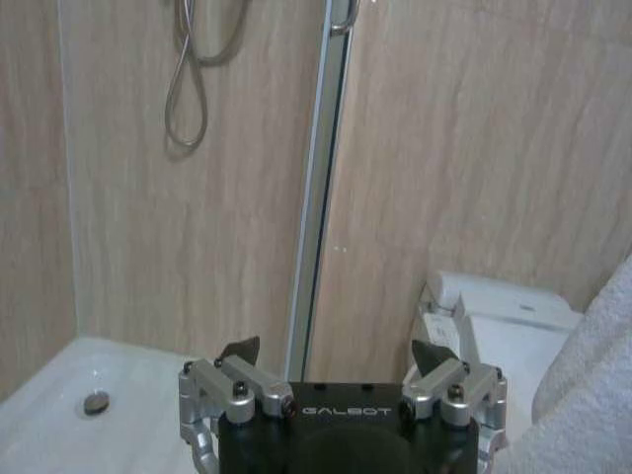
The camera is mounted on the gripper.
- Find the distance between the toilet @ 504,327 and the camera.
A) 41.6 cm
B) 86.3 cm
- B) 86.3 cm
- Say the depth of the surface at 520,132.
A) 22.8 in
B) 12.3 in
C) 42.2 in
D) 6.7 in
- C) 42.2 in
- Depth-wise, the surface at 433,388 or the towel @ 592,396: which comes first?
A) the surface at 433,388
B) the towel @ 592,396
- A) the surface at 433,388
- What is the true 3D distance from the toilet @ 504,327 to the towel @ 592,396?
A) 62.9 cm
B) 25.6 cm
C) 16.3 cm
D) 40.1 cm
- A) 62.9 cm
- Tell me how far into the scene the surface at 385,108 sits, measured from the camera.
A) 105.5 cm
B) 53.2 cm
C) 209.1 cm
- A) 105.5 cm
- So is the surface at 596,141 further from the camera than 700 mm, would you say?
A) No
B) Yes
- B) Yes
